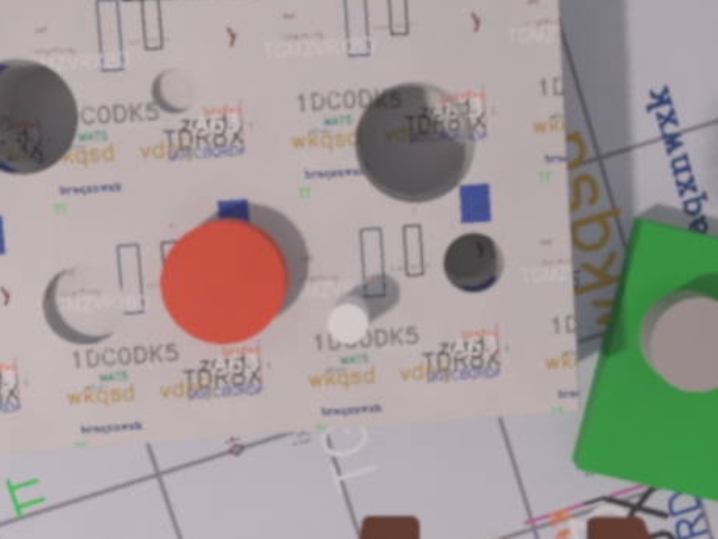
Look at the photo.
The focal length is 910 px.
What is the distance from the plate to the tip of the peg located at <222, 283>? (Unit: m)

0.009

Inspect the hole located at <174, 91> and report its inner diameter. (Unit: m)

0.013

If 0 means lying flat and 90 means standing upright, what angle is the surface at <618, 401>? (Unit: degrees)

0

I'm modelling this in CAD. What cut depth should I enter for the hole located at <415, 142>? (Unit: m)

0.034

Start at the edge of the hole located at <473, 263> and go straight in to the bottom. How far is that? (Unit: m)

0.028

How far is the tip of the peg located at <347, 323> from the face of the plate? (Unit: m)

0.014

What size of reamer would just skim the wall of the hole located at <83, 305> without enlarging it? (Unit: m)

0.023

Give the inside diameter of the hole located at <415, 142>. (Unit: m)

0.035

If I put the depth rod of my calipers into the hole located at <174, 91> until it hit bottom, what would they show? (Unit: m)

0.003

